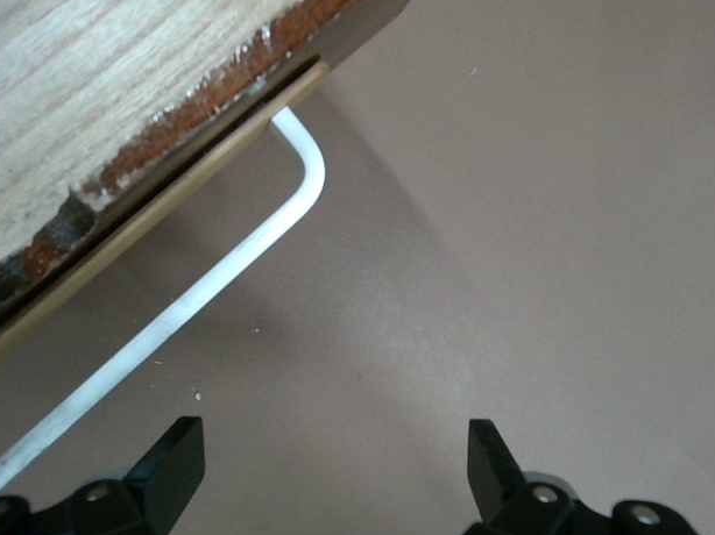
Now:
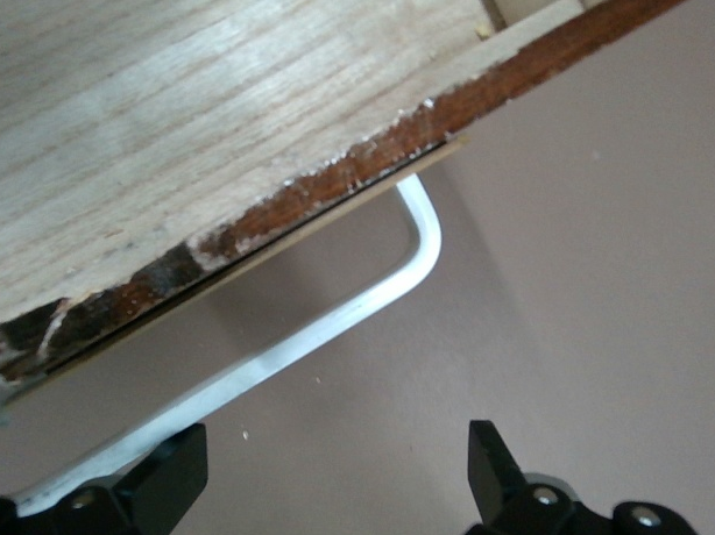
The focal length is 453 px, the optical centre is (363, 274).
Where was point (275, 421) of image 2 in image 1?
[224, 377]
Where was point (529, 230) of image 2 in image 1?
[427, 151]
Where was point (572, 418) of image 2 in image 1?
[501, 316]
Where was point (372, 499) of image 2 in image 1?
[332, 429]
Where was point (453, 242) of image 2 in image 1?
[358, 175]
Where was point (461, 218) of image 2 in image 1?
[361, 150]
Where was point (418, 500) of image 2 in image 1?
[376, 421]
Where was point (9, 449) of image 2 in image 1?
out of view
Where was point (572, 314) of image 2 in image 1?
[482, 222]
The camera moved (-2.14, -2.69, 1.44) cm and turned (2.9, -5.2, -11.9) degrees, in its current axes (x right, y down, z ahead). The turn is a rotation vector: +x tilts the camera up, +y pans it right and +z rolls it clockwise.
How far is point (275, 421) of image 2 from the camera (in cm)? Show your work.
Match in image 1: (224, 377)
Lens distortion: small
Corrected for the turn = (224, 377) rotated by (-2.9, 5.2, 11.9) degrees = (246, 372)
Disparity in y = 372 − 421 = -49 px
Pixels from centre = 372 − 274 = 98 px
Depth = (focal length × move down − pixels from centre × move ahead) ÷ disparity = (453 × (-2.69) − 98 × 1.44) ÷ (-49) = (-1218.57 − 141.12) ÷ (-49) = -1359.69 ÷ (-49) = 27.7 cm
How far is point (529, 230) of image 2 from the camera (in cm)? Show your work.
Match in image 1: (427, 151)
Lens distortion: small
Corrected for the turn = (427, 151) rotated by (-2.9, 5.2, 11.9) degrees = (490, 193)
Disparity in x = 490 − 529 = -39 px
Pixels from centre = 490 − 363 = 127 px
Depth = (focal length × move right − pixels from centre × move ahead) ÷ disparity = (453 × (-2.14) − 127 × 1.44) ÷ (-39) = (-969.42 − 182.88) ÷ (-39) = -1152.3 ÷ (-39) = 29.5 cm
